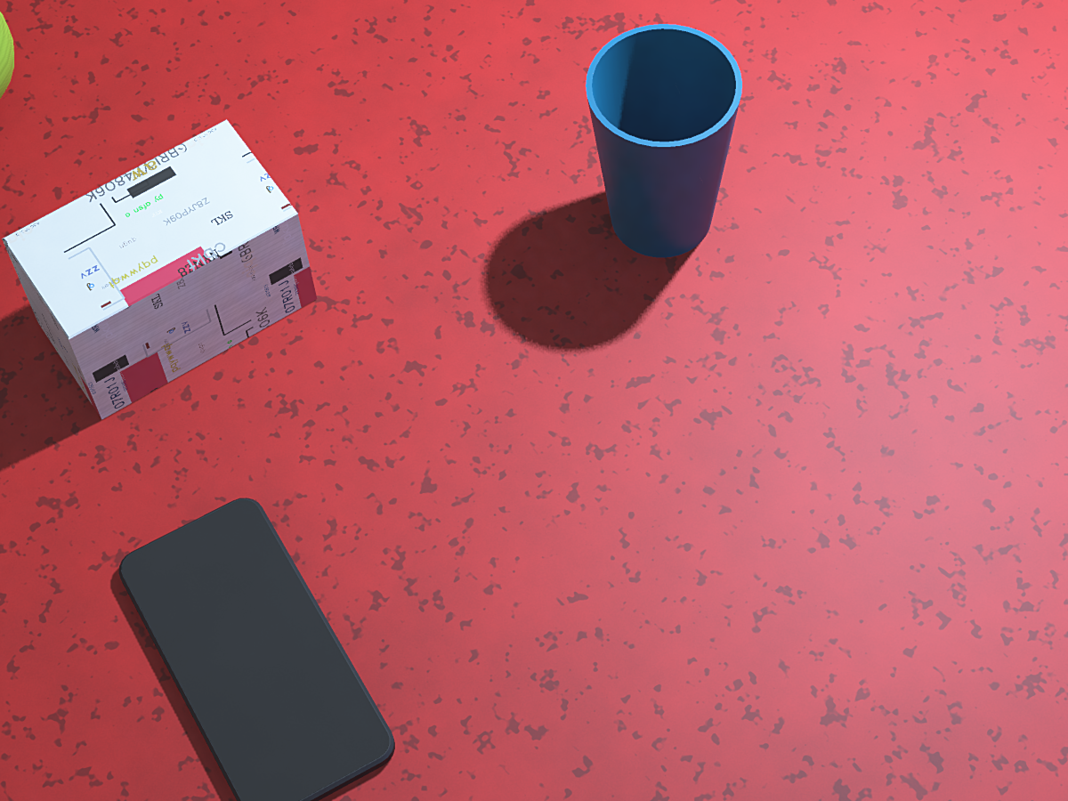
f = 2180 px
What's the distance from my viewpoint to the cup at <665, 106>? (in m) ~1.12 m
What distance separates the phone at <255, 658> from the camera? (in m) ~1.03 m
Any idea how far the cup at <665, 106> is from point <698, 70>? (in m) ~0.03 m
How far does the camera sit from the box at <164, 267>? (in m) ~1.06 m
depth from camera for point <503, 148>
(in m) ~1.19 m
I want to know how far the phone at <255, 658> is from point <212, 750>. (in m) ~0.05 m
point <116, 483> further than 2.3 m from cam no
